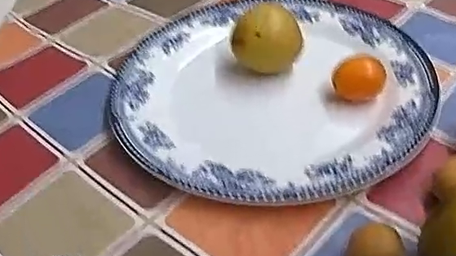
**Left or right: which direction should I push the small orange near (360, 78) to close its gap with the photo's centre line?
a: left
b: right**
a

**To find the small orange near (360, 78) in the image after spotting the yellow-green round fruit near (265, 39), should I look left or right?
a: right
b: left**
a

**Would a sleeve tailored to the blue-and-white plate near (143, 140) be too loose on the small orange near (360, 78)?
a: no
b: yes**
b

**If the blue-and-white plate near (143, 140) were set centered on the small orange near (360, 78), would some of the small orange near (360, 78) still show around it when seen from above?
a: no
b: yes**
a

**If you stood beside the camera facing the same way as the lens, which side is the blue-and-white plate near (143, 140) on, right or left?
a: right
b: left**
b

**Hooking the blue-and-white plate near (143, 140) and towing it rightward across the picture would take it which way, toward the centre or away from the centre?
a: away from the centre
b: toward the centre**
b

